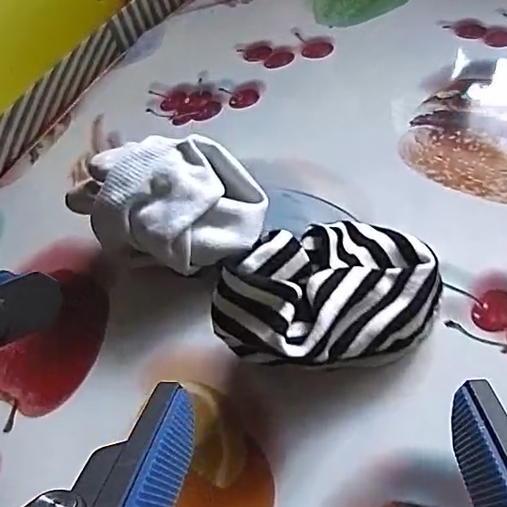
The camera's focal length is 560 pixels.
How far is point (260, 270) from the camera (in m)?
0.195
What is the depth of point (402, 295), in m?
0.201
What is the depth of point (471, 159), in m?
0.255
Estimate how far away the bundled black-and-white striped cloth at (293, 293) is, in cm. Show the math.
Actual span ≈ 8.2 cm
Edge pixels: (214, 293), (439, 293)
Apparent span = 439 − 214 = 225 px
Distance = focal length × actual span / apparent span = 560 × 8.2 / 225 = 20.4 cm
